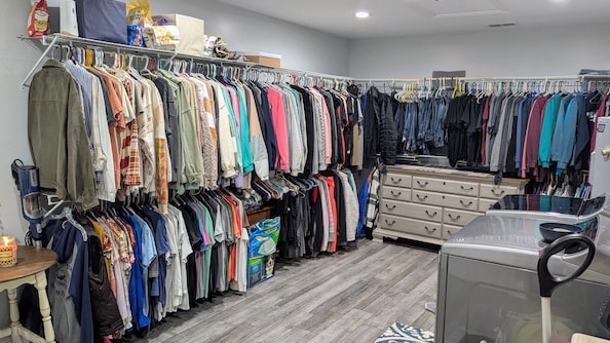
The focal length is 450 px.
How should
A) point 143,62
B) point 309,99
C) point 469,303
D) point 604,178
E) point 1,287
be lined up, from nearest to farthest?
point 469,303
point 1,287
point 604,178
point 143,62
point 309,99

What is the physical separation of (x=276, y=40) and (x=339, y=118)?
107cm

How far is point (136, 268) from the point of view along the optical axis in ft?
9.23

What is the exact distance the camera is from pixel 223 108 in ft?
10.6

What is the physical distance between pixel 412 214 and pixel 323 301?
1.81 metres

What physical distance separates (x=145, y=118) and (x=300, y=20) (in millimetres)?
2430

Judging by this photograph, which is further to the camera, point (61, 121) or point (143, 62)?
point (143, 62)

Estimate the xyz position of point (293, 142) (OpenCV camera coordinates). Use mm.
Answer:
(-102, -254, 3872)

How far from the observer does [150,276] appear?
2892mm

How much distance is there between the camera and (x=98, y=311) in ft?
8.31

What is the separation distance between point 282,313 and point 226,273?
1.83 feet

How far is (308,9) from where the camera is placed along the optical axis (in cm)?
406

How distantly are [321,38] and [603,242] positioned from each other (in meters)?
4.50

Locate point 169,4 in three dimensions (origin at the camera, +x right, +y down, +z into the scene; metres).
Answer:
(-1.05, -1.30, 3.48)

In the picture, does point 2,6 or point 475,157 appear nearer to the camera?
point 2,6

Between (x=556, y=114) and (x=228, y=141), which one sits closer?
(x=228, y=141)

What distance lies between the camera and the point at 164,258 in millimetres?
2965

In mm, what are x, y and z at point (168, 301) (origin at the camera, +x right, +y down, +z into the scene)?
(-924, 882, 3051)

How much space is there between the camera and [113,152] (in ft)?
8.45

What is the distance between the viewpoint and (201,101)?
3.07 metres

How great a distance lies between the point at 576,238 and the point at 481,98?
379cm

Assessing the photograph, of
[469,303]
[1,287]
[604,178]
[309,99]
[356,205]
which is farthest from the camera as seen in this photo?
[356,205]

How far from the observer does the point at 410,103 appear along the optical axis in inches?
196
